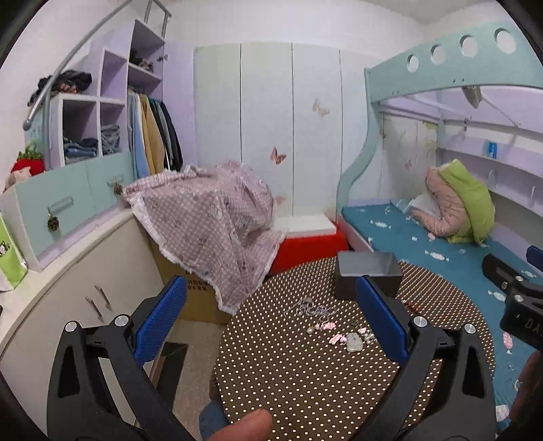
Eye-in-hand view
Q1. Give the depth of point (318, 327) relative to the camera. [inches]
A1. About 13.3 inches.

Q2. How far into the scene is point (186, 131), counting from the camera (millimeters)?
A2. About 1360 millimeters.

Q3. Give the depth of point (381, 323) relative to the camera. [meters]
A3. About 0.075 meters.

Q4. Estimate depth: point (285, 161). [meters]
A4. About 1.575 meters.

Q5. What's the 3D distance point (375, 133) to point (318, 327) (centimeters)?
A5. About 166.1 centimeters.

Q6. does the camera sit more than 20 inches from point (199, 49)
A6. Yes.

